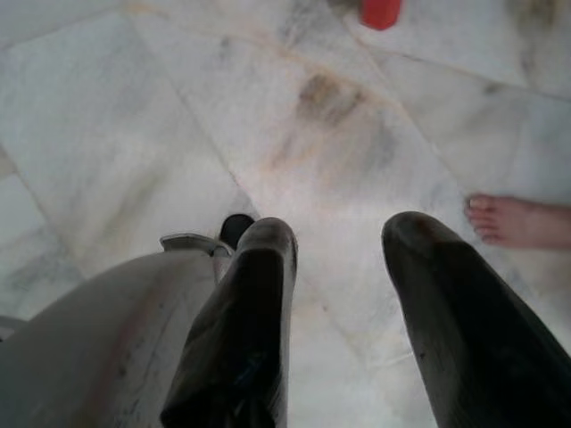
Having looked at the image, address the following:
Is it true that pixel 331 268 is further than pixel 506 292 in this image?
Yes

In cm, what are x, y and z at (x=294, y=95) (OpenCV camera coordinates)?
(1.4, -19.6, 62.8)

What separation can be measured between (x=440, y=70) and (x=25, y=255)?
0.786 metres

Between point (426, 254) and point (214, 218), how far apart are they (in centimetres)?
57.2

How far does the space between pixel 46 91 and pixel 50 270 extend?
31.4cm

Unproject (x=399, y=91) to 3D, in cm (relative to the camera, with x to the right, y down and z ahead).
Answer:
(19.3, -20.3, 62.4)

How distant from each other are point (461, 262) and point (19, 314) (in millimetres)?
771

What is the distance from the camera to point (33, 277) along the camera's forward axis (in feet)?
2.070

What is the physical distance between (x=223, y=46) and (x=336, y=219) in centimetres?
35.9

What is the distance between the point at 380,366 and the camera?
0.621m

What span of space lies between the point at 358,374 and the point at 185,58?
0.623 metres

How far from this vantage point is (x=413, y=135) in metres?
0.623

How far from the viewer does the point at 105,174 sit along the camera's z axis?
0.630 m

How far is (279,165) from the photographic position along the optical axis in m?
0.626

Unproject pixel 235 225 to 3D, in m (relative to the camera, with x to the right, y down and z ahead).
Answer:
(-0.087, 0.026, 0.618)

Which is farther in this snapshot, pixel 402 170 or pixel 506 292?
pixel 402 170

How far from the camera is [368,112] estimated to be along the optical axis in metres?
0.625

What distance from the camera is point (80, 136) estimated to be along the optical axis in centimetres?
63.3

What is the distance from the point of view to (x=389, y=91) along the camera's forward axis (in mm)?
625

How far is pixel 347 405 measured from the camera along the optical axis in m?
0.624

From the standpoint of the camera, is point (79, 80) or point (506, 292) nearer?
point (506, 292)
